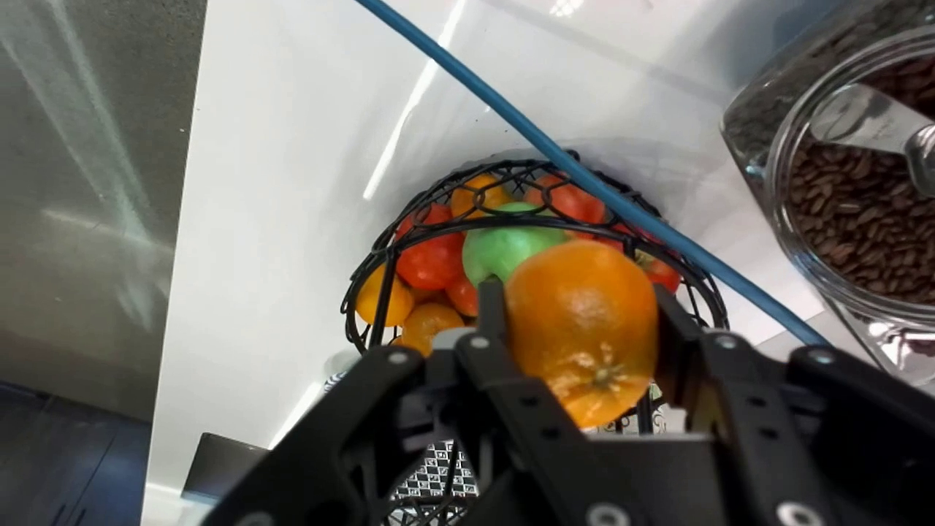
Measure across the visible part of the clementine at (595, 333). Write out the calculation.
Physical size: about 4.8 cm
Edge pixels: (524, 261), (647, 386)
Apparent size = sqrt((647 - 524)^2 + (386 - 261)^2) = 175 px
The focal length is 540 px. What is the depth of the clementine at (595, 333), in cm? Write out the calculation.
Depth = focal length * physical size / apparent size = 540 * 4.8 / 175 = 14.8 cm
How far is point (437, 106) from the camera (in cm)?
40.3
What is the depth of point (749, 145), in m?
0.292
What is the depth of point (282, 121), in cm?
42.9
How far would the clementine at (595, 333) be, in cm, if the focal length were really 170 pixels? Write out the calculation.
Depth = focal length * physical size / apparent size = 170 * 4.8 / 175 = 4.7 cm
